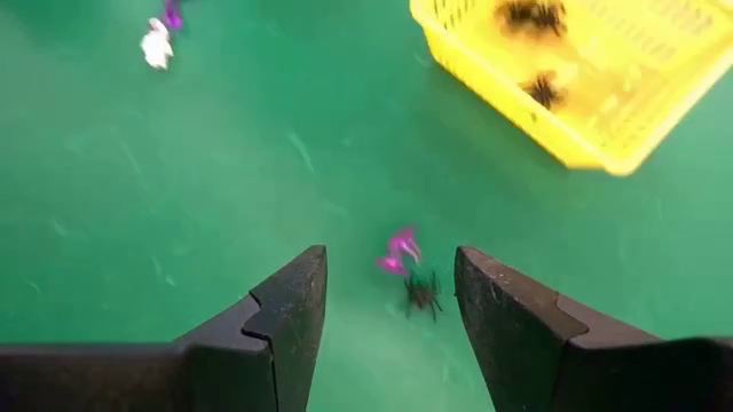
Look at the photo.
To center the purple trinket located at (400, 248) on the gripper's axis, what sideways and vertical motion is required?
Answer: The gripper should go 0.5in right and 2.4in down.
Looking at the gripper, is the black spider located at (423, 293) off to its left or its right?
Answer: Right, no doubt.
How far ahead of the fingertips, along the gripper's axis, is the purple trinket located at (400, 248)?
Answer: 5.2in or so.
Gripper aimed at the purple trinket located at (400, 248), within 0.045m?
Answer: no
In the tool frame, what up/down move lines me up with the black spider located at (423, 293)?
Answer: The gripper should go 3.4in down.
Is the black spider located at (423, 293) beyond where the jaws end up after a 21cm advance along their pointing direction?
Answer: no
